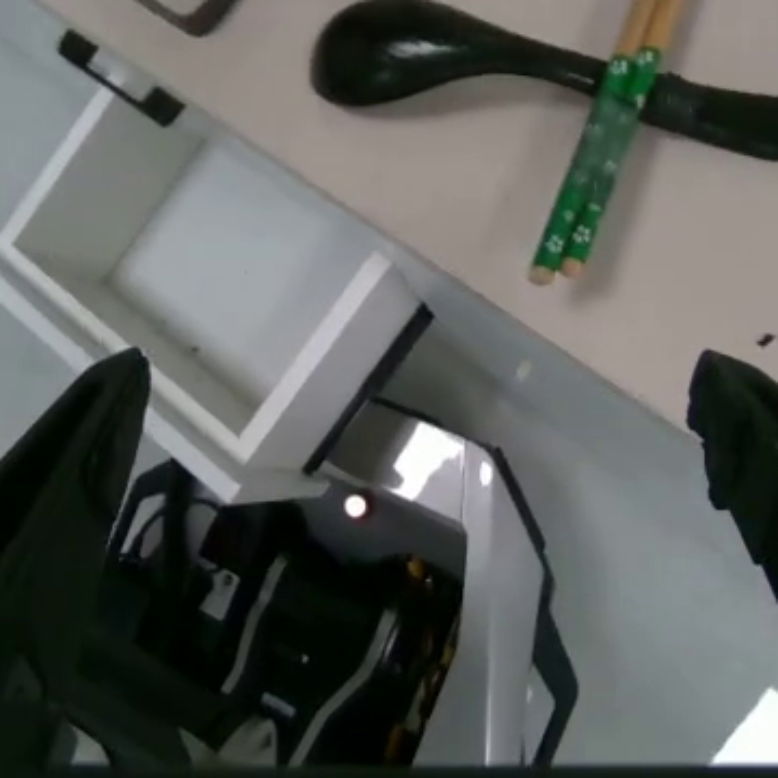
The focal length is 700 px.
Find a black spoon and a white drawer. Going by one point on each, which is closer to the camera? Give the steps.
Black spoon: pixel (400, 46), depth ≈ 23.1 cm
White drawer: pixel (173, 256), depth ≈ 73.8 cm
Depths: 23.1 < 73.8
Answer: black spoon
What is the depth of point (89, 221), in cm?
68.6
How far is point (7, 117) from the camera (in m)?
1.234
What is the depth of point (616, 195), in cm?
23.0
